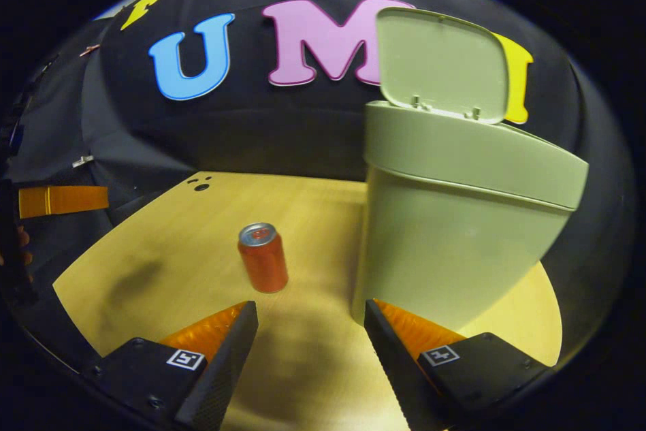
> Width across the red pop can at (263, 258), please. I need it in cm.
6.0 cm
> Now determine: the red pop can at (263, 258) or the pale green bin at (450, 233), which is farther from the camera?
the red pop can
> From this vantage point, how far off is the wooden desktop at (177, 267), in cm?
37.8 cm
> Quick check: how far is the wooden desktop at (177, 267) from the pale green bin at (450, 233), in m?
0.455 m
